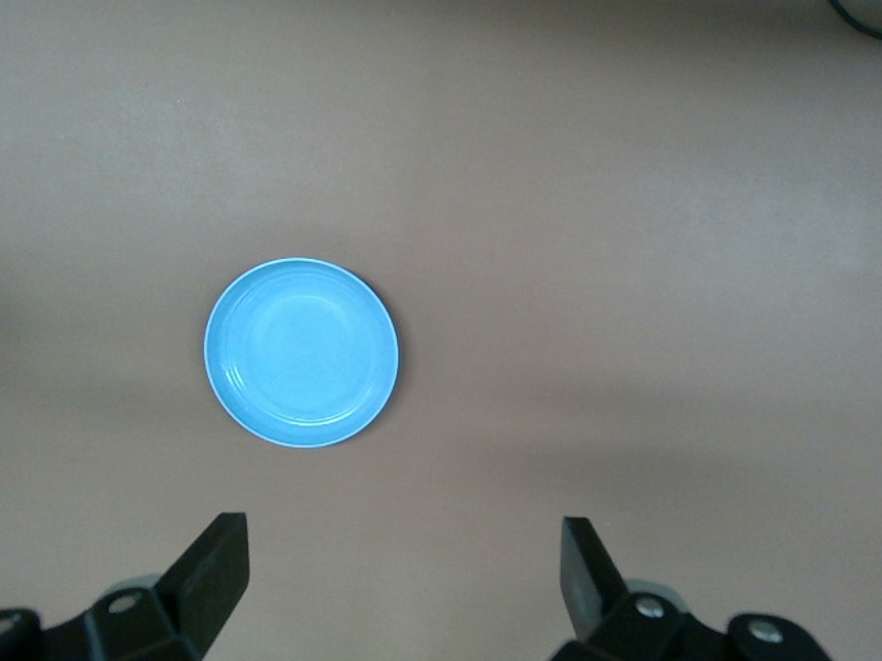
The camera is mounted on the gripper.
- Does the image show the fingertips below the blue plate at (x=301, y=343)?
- yep
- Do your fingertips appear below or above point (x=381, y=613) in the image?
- above
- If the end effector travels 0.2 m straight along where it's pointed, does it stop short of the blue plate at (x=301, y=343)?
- yep
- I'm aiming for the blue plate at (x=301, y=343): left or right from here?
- left
